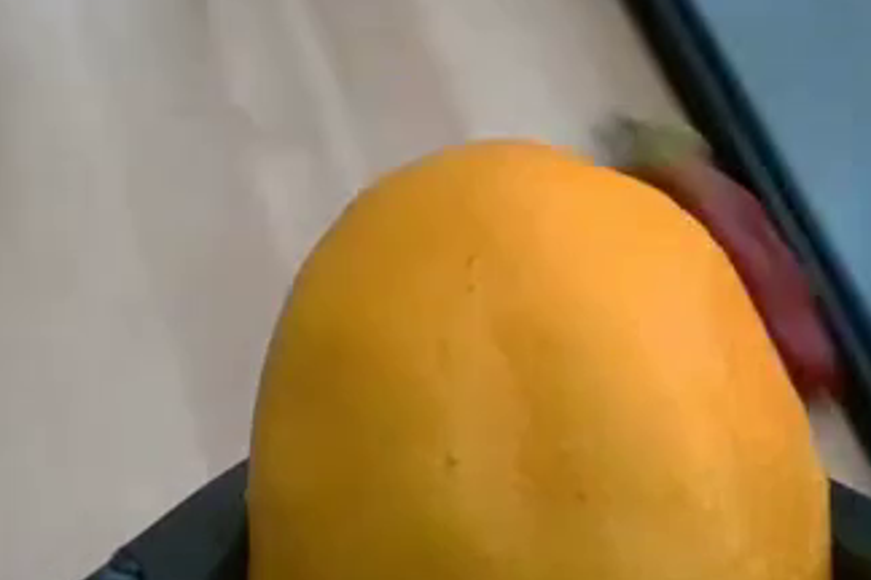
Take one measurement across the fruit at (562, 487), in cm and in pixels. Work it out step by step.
Actual span ~ 5.1 cm
Endpoints: (251, 487), (823, 487)
Apparent span = 823 - 251 = 572 px
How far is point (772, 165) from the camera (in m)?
0.370
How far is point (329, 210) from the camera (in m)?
0.344
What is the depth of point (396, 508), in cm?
7.1
